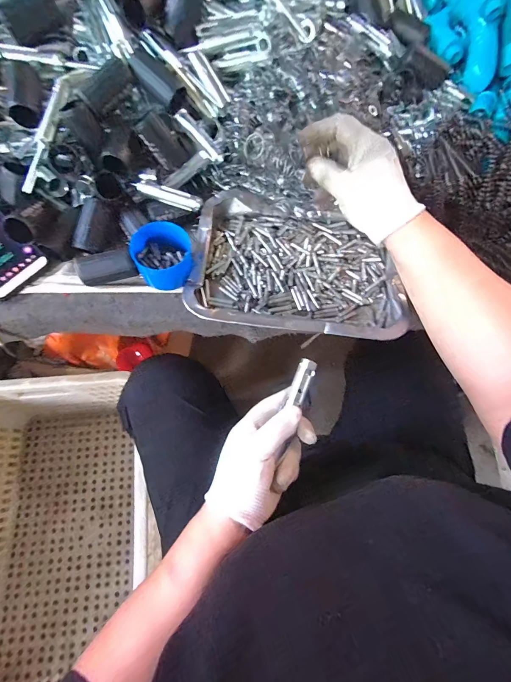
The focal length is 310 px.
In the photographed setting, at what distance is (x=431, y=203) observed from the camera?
1.265ft

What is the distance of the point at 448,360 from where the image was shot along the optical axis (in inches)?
12.81

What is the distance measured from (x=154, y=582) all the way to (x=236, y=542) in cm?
7.6

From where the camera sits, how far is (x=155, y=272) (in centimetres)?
36.3

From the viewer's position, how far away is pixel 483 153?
0.40 metres

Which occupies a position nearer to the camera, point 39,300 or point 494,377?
point 494,377

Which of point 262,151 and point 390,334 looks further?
point 262,151

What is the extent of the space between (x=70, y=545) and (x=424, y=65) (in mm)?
1222

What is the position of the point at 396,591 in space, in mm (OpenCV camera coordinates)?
(114, 202, 253)

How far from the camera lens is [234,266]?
389mm

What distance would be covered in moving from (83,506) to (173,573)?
2.384 feet

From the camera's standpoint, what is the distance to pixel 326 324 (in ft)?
1.11

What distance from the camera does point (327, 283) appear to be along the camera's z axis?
387 mm

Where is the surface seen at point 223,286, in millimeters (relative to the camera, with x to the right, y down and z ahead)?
(-39, -66, 380)

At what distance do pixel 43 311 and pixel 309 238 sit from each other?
338mm

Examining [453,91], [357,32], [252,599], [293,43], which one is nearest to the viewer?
[252,599]

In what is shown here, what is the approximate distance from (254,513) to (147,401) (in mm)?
285

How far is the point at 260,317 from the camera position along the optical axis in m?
0.35

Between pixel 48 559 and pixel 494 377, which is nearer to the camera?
pixel 494 377

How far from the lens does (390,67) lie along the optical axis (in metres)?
0.44

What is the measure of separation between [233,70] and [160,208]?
0.688ft

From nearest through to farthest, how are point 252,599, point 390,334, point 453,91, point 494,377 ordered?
point 252,599
point 494,377
point 390,334
point 453,91

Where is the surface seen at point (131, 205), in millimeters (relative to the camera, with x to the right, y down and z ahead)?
(-155, -169, 391)
